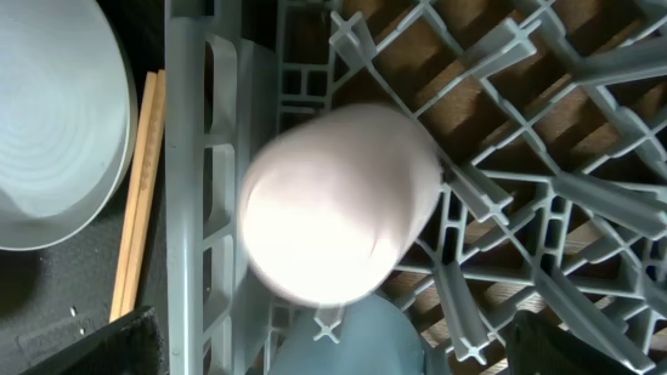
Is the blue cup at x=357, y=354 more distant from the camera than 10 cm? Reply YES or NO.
YES
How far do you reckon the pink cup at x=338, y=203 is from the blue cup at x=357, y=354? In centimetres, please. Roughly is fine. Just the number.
8
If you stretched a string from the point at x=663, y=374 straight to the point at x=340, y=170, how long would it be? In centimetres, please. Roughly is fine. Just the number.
21
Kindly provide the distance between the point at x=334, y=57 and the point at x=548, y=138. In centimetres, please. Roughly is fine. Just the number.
12
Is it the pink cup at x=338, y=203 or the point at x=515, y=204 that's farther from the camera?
point at x=515, y=204
